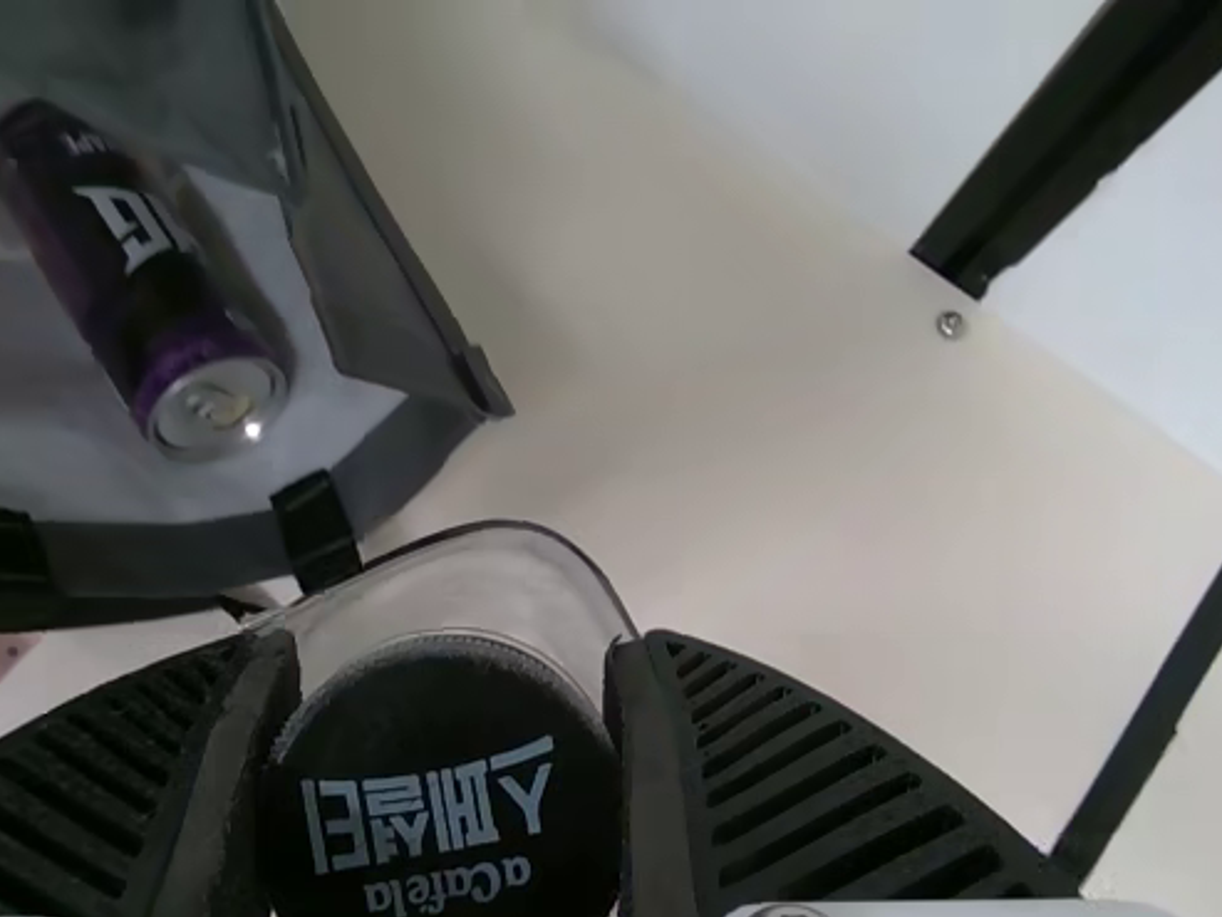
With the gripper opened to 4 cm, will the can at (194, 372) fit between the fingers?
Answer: No
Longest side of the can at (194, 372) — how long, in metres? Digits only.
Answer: 0.161
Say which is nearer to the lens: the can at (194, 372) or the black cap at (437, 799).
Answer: black cap
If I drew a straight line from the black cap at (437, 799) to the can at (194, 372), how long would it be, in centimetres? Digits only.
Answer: 27.4
